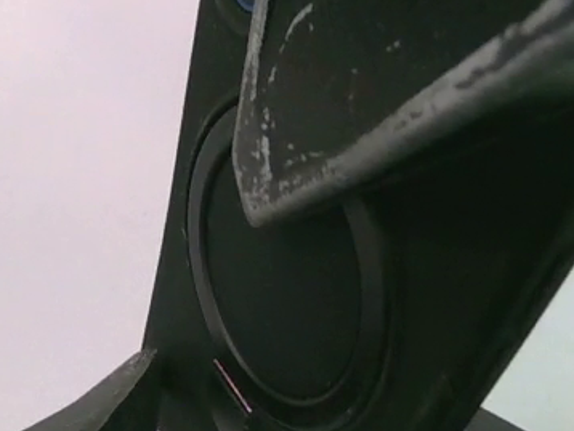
The spot at (214, 209) lies at roughly 4.9 in from the camera.
The spot at (204, 313) and the spot at (331, 313) are 1.6 in apart.
Measured point to point, the spot at (404, 297) and the spot at (258, 112) are 1.3 in apart.
Taking the spot at (512, 426) as the reference, the spot at (204, 313) is farther away by 2.0 in.
The spot at (258, 112) is at a depth of 3.7 in.
The picture puts the spot at (331, 313) at a depth of 3.9 in.
